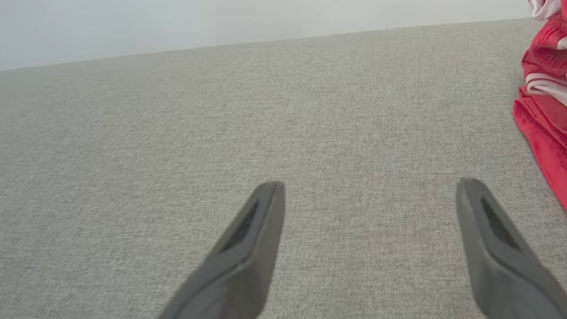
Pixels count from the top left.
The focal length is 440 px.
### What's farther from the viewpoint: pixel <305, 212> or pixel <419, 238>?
pixel <305, 212>

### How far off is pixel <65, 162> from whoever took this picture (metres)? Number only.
0.302

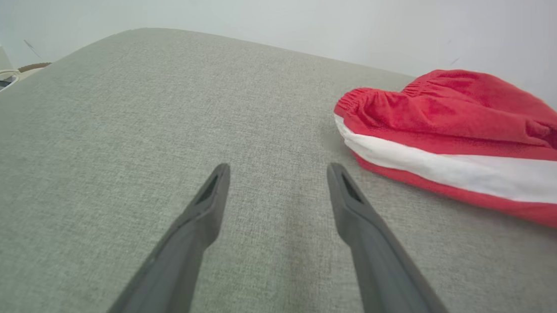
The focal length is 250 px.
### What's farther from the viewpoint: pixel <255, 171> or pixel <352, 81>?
pixel <352, 81>

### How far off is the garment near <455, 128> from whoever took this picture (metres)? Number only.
0.160

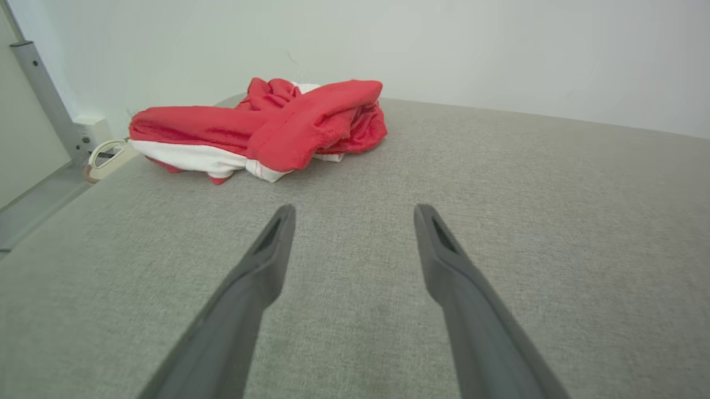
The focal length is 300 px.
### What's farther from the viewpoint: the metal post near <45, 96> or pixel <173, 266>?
metal post near <45, 96>

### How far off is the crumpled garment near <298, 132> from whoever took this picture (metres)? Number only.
0.227

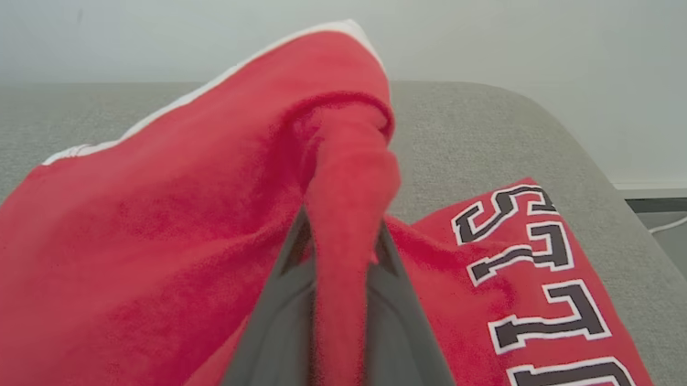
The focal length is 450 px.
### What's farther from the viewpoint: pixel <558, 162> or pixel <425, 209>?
pixel <558, 162>

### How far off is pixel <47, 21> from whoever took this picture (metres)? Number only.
0.439

